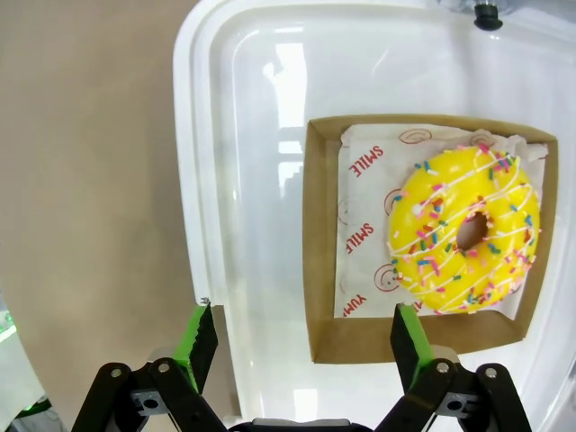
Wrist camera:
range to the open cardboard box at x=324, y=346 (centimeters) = 18
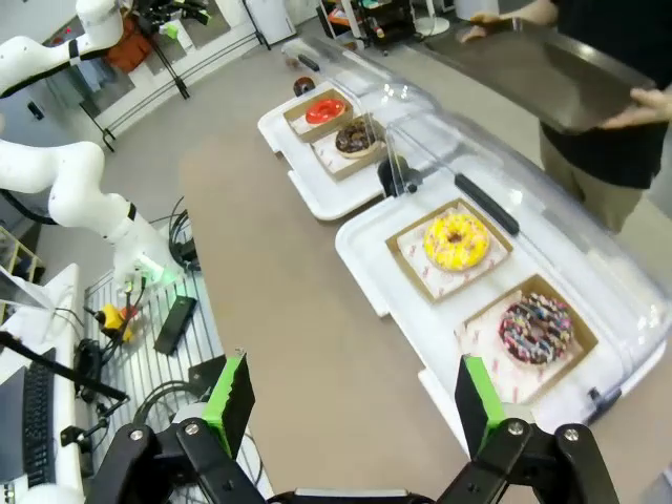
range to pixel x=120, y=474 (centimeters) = 7
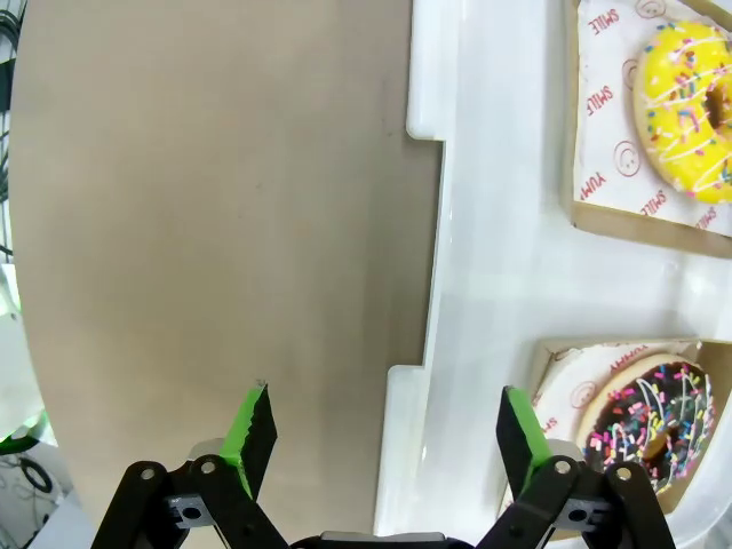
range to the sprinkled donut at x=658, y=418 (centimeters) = 17
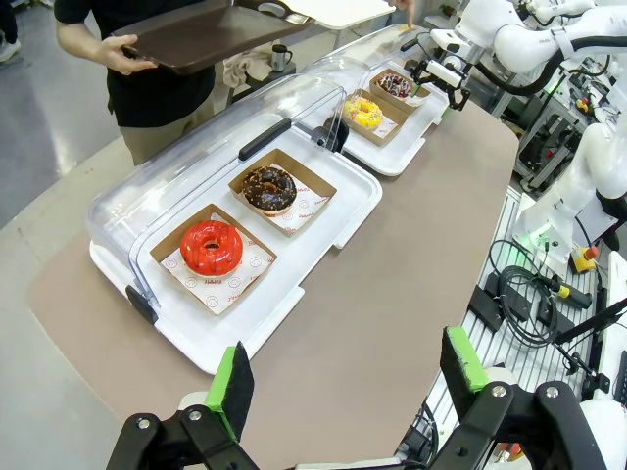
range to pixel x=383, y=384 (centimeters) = 49
